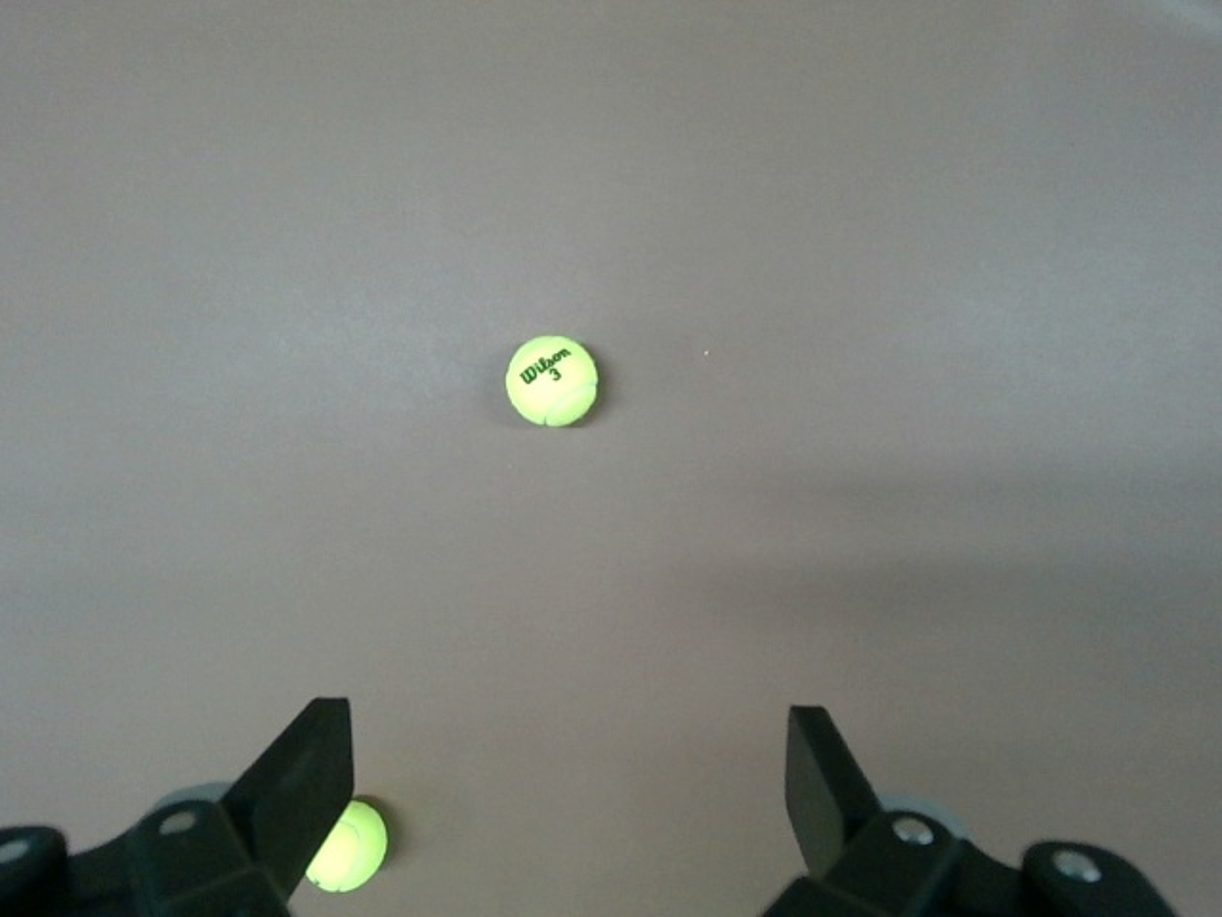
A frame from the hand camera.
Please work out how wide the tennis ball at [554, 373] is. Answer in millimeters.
approx. 66 millimeters
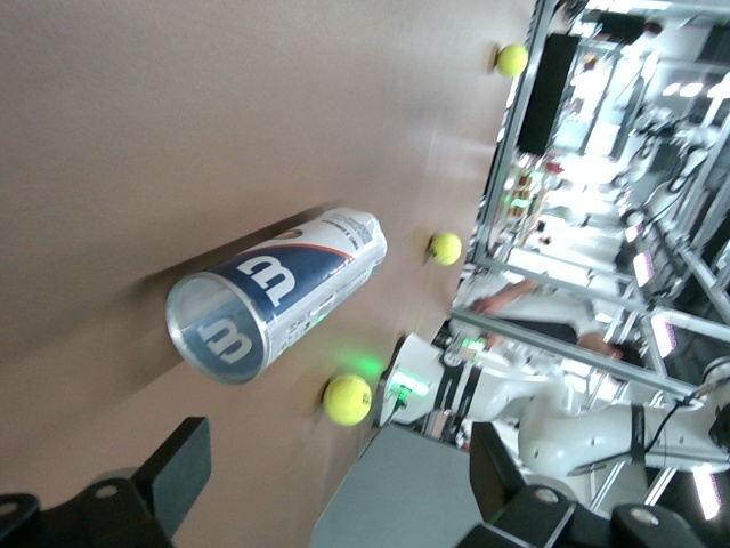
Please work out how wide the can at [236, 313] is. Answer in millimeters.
approx. 67 millimeters
